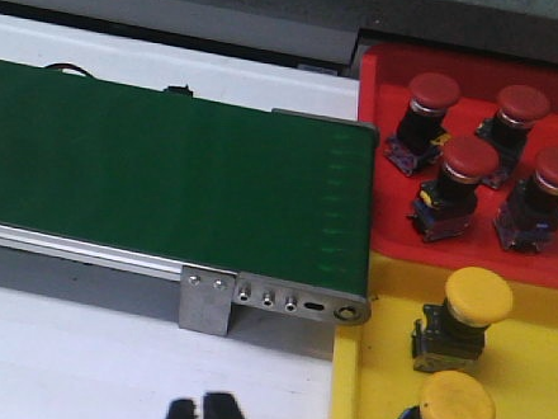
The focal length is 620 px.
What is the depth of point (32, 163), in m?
0.410
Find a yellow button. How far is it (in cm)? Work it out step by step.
Position in the image: (458, 410)
Endpoints: (420, 406), (493, 406)
Apparent size = 493 - 420 = 73 px
Actual size: about 3.7 cm
Depth = focal length * actual size / apparent size = 620 * 3.7 / 73 = 31.4 cm
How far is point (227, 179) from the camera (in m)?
0.414
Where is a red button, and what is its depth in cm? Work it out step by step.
Position in the image: (435, 92)
Endpoints: (411, 91), (459, 91)
Apparent size = 459 - 411 = 48 px
Actual size: about 3.5 cm
Depth = focal length * actual size / apparent size = 620 * 3.5 / 48 = 45.2 cm
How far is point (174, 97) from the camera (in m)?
0.457
